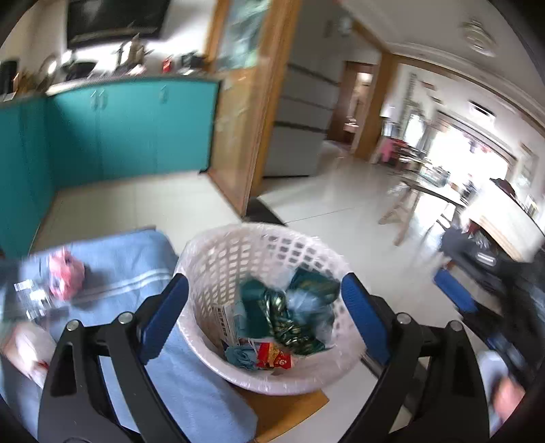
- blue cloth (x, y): (x=136, y=269)
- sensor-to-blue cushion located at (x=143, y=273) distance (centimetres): not in this picture
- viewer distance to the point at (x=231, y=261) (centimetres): 37
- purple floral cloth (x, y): not in frame
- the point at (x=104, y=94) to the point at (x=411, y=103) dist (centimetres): 532
